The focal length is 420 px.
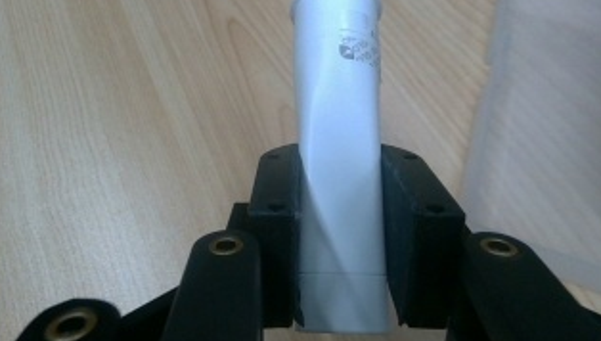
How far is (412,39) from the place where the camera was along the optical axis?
0.203 metres

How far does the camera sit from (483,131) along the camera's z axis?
0.588 ft

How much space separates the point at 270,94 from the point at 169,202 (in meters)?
0.064

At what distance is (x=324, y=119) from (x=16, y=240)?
125 mm

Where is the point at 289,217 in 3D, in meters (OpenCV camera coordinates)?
(-0.002, 0.009, 0.077)

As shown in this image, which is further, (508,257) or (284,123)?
(284,123)

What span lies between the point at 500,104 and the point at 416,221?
136 millimetres

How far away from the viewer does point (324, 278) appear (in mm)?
90

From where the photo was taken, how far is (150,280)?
0.476 ft

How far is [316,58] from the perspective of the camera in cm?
11.3

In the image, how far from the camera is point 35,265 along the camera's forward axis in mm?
146

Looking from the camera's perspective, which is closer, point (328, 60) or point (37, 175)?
point (328, 60)

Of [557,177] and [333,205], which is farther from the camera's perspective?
[557,177]

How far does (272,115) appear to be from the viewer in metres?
0.179

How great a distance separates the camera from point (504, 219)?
0.160 meters

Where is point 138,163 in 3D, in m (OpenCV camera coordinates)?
(-0.065, -0.003, 0.166)

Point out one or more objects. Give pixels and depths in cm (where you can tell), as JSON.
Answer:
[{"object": "white tube", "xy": [341, 163], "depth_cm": 9.7}, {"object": "clear plastic box", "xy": [580, 125]}]

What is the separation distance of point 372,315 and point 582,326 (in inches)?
1.61
